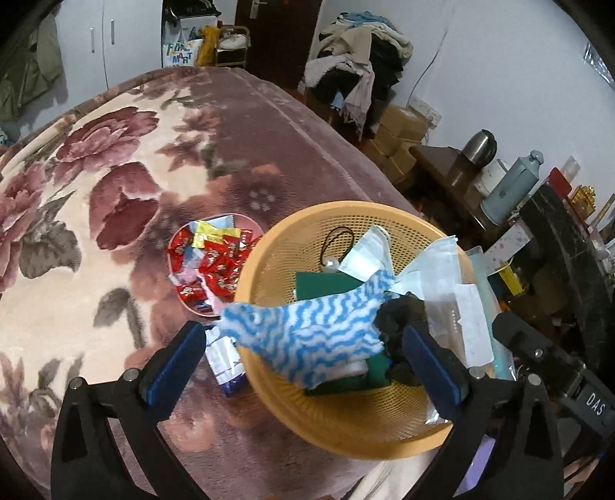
**Question:** Is the spot at pixel (449, 371) more in the foreground than the spot at pixel (145, 187)?
Options: Yes | No
**Answer:** Yes

**Question:** Camera distance of the spot at pixel (389, 170)?
Options: 392.7 centimetres | 274.8 centimetres | 134.6 centimetres | 192.3 centimetres
**Answer:** 134.6 centimetres

**Question:** Any idea how far the spot at pixel (136, 218) is from the spot at pixel (208, 127)?
Options: 61.1 centimetres | 30.5 centimetres
**Answer:** 30.5 centimetres

